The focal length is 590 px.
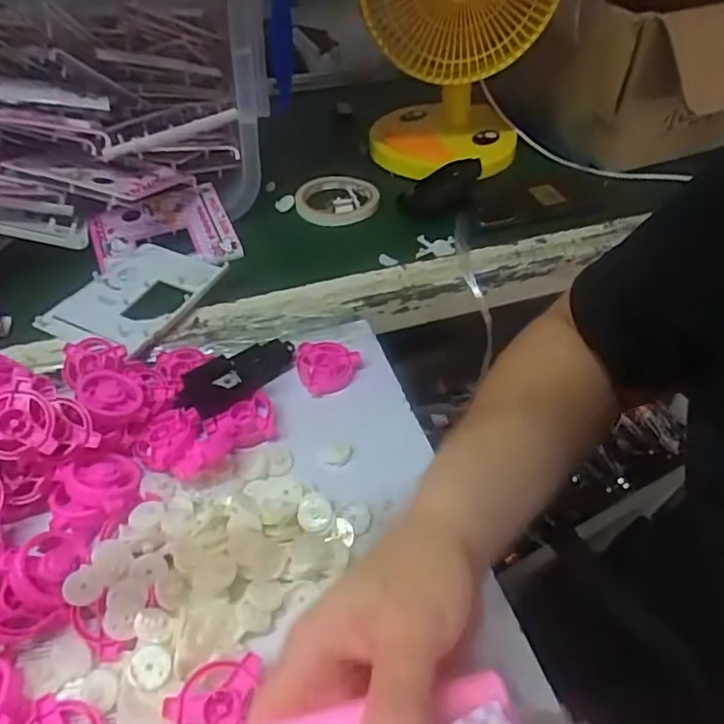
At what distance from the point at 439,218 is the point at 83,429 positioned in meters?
0.464

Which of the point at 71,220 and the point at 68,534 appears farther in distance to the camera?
the point at 71,220

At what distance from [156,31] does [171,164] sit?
0.559ft

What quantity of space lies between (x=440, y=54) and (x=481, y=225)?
0.196 metres

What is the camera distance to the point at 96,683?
34.1 cm

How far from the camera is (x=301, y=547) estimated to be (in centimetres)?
39.2

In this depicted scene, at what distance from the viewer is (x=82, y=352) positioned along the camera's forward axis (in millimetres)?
497

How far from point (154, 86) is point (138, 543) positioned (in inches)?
23.08

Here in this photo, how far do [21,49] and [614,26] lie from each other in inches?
24.76

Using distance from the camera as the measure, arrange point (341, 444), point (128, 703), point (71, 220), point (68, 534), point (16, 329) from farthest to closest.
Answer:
1. point (71, 220)
2. point (16, 329)
3. point (341, 444)
4. point (68, 534)
5. point (128, 703)

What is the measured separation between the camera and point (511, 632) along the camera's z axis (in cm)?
36.1

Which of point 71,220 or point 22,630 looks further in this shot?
point 71,220

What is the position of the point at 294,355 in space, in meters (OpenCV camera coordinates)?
(-0.058, -0.006, 0.514)

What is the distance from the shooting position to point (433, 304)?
0.594 metres

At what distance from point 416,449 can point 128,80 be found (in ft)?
1.916

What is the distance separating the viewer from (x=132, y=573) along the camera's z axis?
0.371 meters

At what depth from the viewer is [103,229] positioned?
63.7 centimetres

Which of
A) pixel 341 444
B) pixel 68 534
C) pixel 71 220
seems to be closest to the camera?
pixel 68 534

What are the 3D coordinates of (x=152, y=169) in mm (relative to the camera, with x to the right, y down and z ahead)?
(-231, -212, 653)

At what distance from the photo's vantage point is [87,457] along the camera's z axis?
1.400 feet

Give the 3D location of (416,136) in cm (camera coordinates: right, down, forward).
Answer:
(7.5, -30.7, 80.3)

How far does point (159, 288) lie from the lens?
1.881 ft

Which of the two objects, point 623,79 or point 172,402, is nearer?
point 172,402
